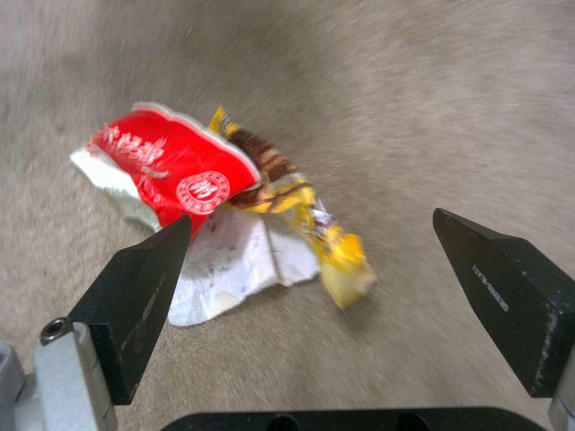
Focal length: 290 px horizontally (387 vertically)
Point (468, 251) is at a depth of 102 millimeters.
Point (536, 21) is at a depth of 350 millimeters.
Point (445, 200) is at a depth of 275 millimeters.
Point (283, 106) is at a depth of 304 millimeters.
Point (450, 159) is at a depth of 289 millimeters.
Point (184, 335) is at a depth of 232 millimeters.
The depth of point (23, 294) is 239 millimeters.
